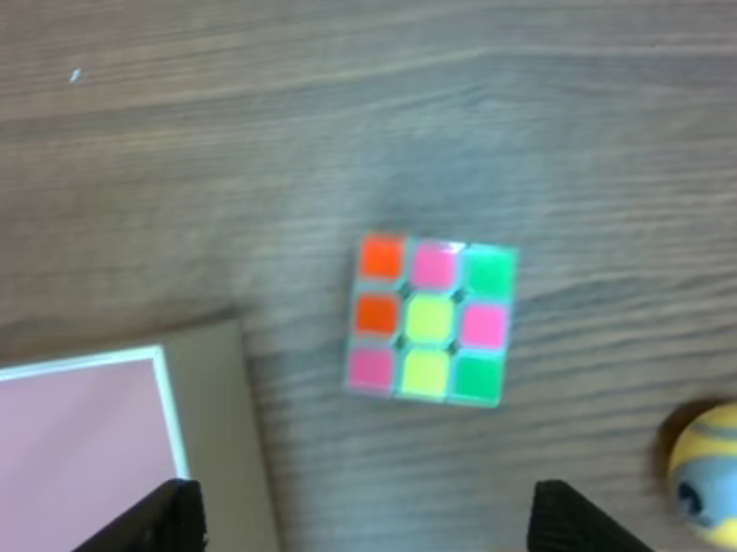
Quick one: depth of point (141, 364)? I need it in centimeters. 27.2 cm
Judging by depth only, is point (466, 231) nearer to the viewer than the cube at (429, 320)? No
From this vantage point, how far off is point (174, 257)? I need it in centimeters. 27.2 cm
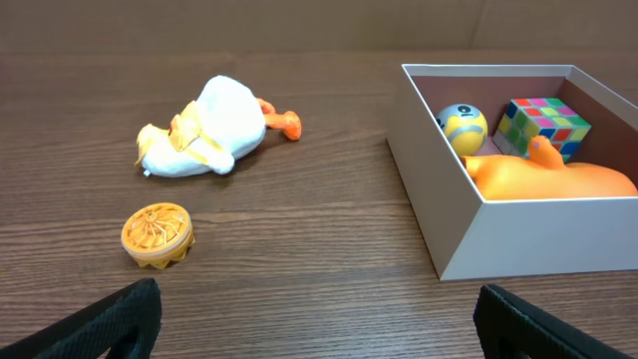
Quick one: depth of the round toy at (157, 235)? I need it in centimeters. 24.9 cm
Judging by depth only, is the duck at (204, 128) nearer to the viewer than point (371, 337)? No
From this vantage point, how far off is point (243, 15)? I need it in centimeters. 53.2 cm
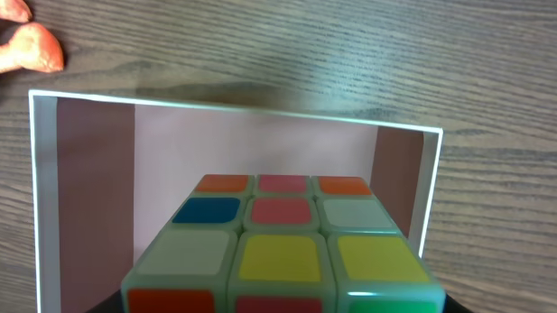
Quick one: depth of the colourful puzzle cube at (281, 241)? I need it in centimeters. 6.6 cm
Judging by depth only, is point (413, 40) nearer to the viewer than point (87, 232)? No
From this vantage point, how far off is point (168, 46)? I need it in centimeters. 21.7 cm
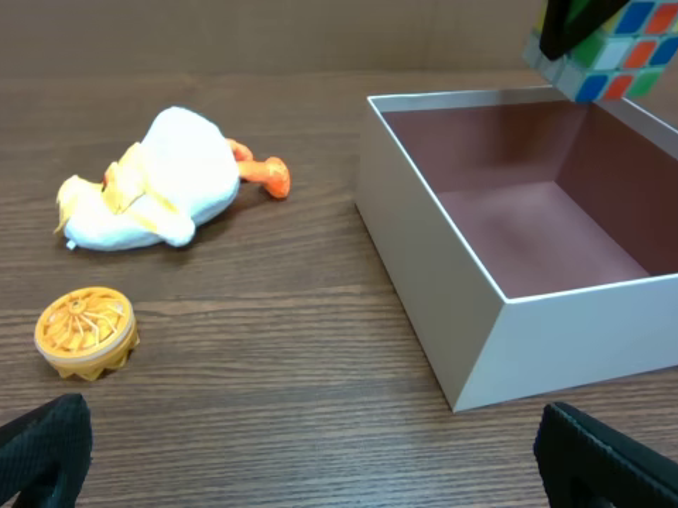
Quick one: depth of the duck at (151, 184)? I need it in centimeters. 29.5 cm
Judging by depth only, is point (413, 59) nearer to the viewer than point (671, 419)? No
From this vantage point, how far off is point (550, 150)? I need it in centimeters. 38.6 cm
